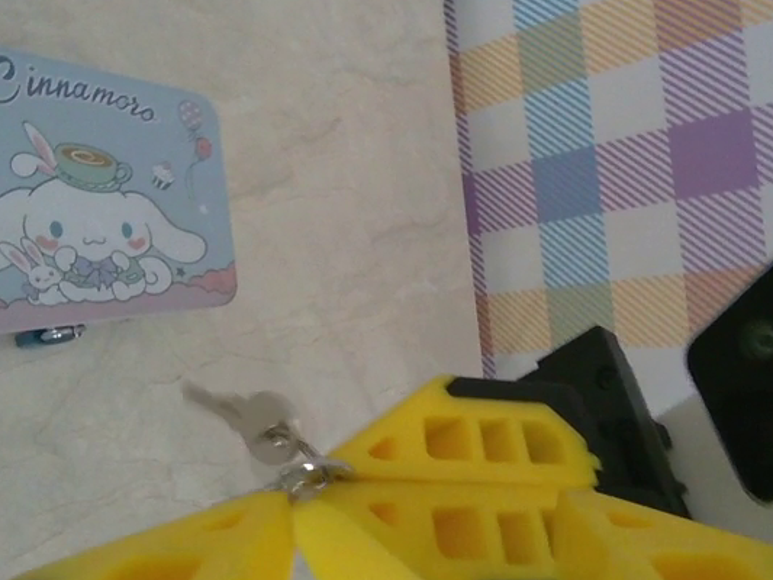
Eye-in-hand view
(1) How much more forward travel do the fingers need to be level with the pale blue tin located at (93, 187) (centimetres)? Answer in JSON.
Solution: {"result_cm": 21.5}
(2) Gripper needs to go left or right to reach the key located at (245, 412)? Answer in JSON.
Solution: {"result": "left"}
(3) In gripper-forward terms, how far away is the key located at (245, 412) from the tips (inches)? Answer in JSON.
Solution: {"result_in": 11.5}
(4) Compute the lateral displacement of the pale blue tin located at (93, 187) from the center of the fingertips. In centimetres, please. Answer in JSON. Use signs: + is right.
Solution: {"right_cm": -16.4}
